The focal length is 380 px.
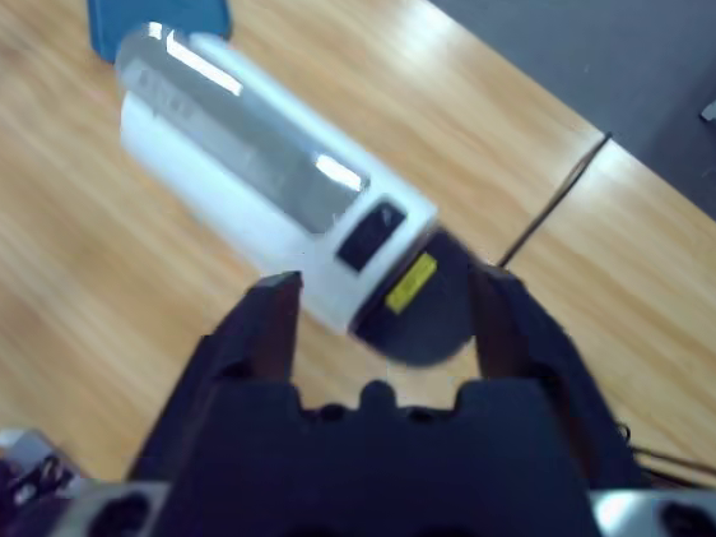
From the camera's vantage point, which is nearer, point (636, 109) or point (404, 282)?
point (404, 282)

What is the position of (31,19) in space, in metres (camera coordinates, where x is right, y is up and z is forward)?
(-0.417, 0.317, 0.499)

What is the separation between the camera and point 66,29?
0.497m

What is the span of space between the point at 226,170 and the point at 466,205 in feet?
1.022

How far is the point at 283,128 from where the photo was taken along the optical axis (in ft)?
0.753

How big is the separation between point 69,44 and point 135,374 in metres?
0.419

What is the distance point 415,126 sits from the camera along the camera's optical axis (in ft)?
1.585

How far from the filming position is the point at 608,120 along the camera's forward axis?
135.0cm

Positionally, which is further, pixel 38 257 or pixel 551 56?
pixel 551 56

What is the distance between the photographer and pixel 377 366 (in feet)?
1.354

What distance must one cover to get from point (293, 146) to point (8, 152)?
439mm

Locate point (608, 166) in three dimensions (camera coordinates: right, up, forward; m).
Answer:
(0.321, 0.131, 0.478)

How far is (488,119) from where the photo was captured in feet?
1.604

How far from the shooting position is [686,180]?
4.270 ft

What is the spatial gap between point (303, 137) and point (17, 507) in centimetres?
42.0

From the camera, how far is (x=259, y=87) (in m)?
0.239

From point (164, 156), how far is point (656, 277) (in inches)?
20.90

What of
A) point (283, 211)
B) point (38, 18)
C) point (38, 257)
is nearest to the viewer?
point (283, 211)

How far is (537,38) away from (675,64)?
0.566 metres

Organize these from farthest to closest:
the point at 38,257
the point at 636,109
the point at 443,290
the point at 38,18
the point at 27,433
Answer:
the point at 636,109 → the point at 38,18 → the point at 38,257 → the point at 27,433 → the point at 443,290

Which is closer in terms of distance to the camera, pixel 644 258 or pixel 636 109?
pixel 644 258

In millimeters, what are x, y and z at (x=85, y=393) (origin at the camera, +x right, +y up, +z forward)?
(-283, -130, 398)

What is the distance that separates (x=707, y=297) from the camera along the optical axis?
441 millimetres
